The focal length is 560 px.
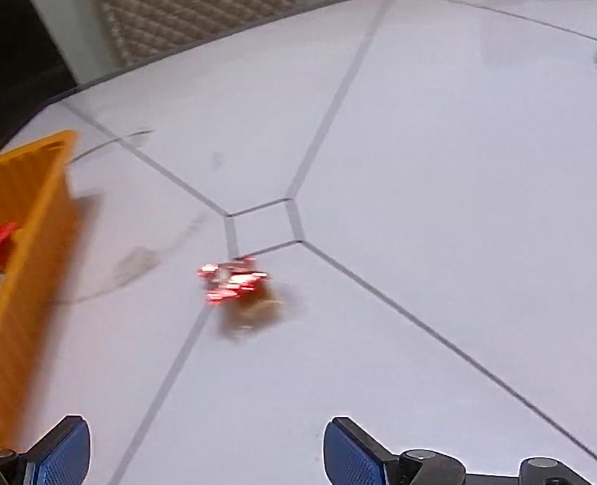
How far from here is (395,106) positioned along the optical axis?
1.453ft

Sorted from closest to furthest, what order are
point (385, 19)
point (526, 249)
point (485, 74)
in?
point (526, 249), point (485, 74), point (385, 19)

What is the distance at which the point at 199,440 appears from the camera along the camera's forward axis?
10.68 inches

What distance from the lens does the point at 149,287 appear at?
1.187 ft

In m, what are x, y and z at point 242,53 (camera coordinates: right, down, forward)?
(-0.057, -0.210, 0.591)

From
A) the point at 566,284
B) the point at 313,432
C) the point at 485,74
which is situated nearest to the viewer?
the point at 313,432

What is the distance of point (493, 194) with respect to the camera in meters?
0.348

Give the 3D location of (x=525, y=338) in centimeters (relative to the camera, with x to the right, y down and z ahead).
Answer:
(11.9, 4.7, 27.0)

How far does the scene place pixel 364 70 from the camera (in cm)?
49.7

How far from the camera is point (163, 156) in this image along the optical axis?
476 millimetres

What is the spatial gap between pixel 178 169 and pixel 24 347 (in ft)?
0.652

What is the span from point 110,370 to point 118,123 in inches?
12.31

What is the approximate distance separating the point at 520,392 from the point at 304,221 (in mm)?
182

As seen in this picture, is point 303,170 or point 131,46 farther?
point 131,46

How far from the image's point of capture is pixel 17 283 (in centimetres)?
30.1

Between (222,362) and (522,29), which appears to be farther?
(522,29)

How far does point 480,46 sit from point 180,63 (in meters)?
0.333

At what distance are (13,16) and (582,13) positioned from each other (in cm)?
295.1

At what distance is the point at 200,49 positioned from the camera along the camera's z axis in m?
0.631

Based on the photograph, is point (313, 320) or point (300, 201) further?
point (300, 201)

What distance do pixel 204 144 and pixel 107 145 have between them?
0.115 metres

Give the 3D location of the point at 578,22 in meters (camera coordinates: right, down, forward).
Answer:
(0.293, -0.226, 0.489)

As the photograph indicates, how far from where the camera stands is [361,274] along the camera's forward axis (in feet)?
1.074
